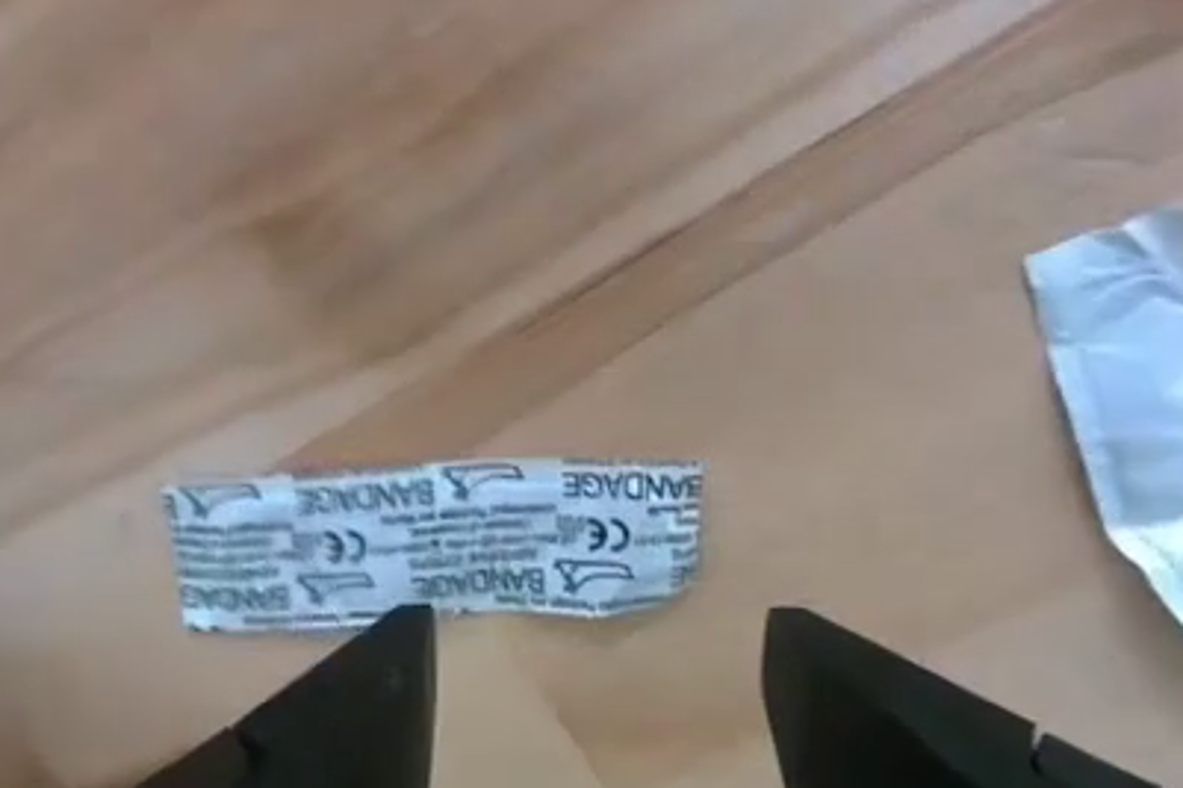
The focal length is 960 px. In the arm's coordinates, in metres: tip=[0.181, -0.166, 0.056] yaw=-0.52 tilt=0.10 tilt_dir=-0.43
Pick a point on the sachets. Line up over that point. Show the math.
Sachets: pixel (438, 541)
Spot straight below the gripper: (538, 498)
Gap right in the picture ~ -0.016 m
Gap up in the picture ~ -0.008 m
Picture right, in the arm's axes = (cos(yaw), sin(yaw)) = (cos(-0.52), sin(-0.52)) = (0.868, -0.497)
Picture up, in the arm's axes = (-sin(yaw), cos(yaw)) = (0.497, 0.868)
Move = gap right * picture right + gap up * picture up = -0.016 * (0.868, -0.497) + (-0.008) * (0.497, 0.868) = (-0.018, 0.001) m
Goal = tip + move = (0.181, -0.166) + (-0.018, 0.001) = (0.163, -0.165) m
Distance to move = sqrt((-0.018)**2 + 0.001**2) = 0.018 m
Lined up before moving (within 0.02 m)? 0.018 < 0.02, so yes
